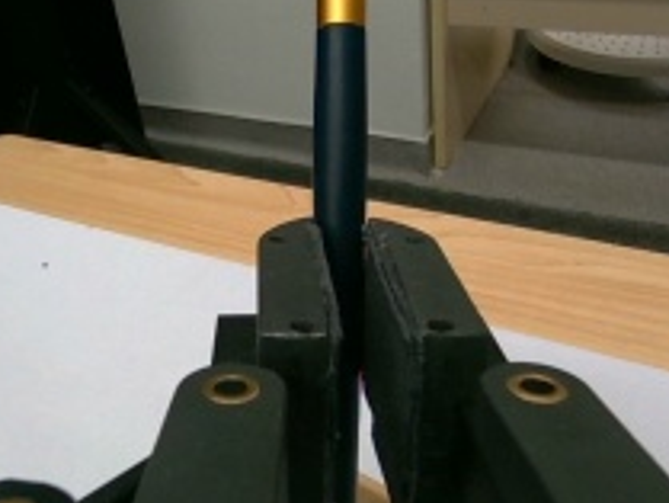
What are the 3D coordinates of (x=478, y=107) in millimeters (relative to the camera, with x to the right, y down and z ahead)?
(338, -342, 1672)

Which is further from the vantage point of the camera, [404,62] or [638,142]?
[638,142]

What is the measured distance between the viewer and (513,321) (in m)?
0.323

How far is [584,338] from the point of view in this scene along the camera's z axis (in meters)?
0.314

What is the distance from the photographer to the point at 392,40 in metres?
1.363

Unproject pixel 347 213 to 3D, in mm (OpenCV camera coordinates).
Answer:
(2, -6, 100)

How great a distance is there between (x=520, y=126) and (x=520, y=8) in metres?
0.407

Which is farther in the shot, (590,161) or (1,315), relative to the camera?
(590,161)

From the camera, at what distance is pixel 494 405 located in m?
0.068

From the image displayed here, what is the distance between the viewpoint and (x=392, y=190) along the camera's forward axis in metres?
1.477

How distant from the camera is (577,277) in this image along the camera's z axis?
345 mm

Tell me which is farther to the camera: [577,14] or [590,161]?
[590,161]

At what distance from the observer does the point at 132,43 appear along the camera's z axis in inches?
63.78

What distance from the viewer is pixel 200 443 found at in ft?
0.201

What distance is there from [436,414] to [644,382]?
0.216 metres

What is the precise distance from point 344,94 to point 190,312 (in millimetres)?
236

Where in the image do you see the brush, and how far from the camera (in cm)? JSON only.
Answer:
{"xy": [340, 94], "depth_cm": 9.6}

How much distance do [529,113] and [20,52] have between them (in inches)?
44.77
